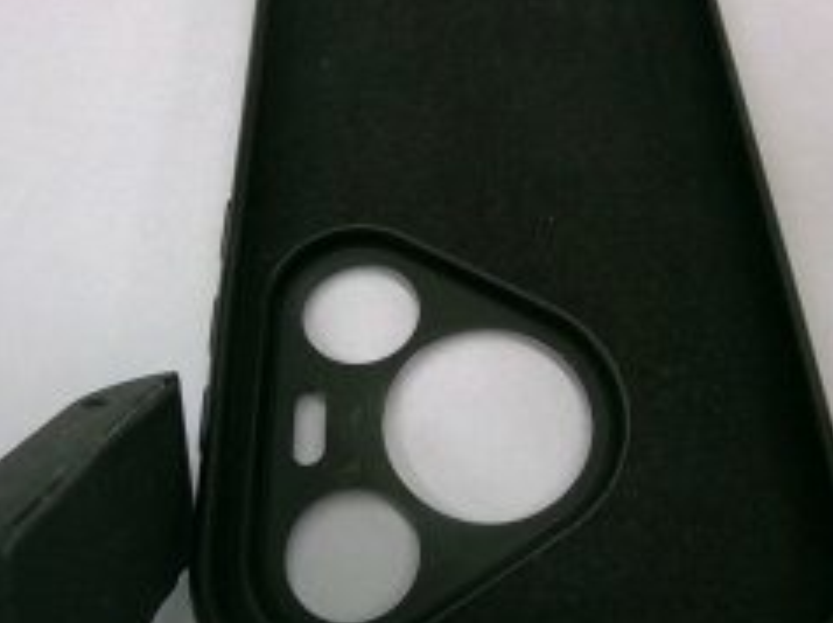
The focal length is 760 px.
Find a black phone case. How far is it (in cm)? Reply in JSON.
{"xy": [498, 138], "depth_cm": 12.7}
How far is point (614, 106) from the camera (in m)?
0.129
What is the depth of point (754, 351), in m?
0.110
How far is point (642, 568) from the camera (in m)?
0.098
